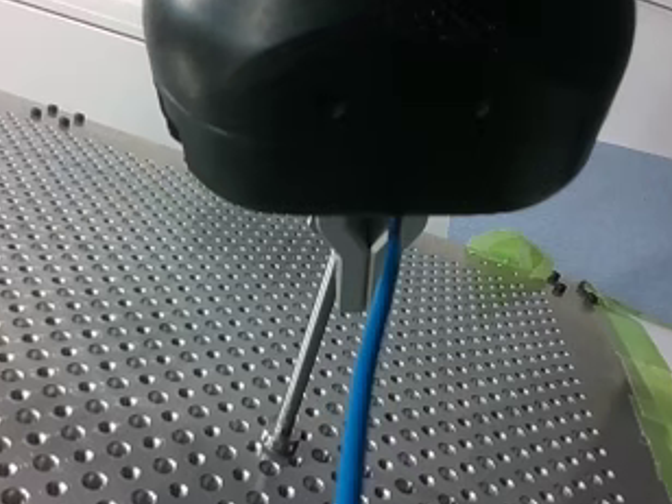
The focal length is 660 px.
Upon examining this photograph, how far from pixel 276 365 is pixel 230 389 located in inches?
1.63

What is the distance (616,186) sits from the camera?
3.147 feet

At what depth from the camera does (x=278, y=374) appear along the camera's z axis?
13.79 inches

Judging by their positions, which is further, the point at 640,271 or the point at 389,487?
the point at 640,271

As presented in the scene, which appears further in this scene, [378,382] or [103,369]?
[378,382]

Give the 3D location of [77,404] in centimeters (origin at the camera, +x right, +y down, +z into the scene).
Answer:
(-11.1, 6.6, 28.1)

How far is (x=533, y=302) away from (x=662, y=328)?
0.15 metres

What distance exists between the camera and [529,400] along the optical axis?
1.330 feet

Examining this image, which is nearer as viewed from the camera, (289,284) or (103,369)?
(103,369)

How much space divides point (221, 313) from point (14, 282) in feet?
0.38

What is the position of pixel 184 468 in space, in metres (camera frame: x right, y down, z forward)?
(-0.062, 0.088, 0.265)

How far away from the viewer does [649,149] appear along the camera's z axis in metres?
1.22

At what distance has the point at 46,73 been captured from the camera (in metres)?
1.15

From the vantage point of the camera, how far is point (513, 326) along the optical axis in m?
0.51

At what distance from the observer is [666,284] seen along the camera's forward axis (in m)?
0.77

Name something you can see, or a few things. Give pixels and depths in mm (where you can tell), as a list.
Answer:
- blue cable [365,406]
- post [306,356]: 279 mm

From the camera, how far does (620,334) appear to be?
560 millimetres

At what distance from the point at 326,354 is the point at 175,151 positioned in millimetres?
363
